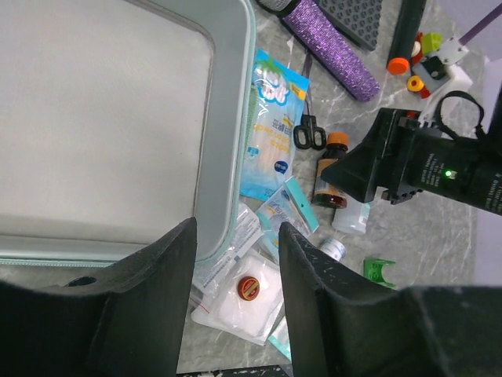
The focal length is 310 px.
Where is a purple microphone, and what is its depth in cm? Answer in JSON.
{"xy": [303, 17], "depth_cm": 38.4}
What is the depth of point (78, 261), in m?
0.20
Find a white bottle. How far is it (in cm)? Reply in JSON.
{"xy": [351, 219], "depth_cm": 41.5}
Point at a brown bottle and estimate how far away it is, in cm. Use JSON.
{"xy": [330, 196], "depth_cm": 39.7}
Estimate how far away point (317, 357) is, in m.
0.07
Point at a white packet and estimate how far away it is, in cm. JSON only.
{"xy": [209, 271], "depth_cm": 32.2}
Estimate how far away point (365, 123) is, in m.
0.50
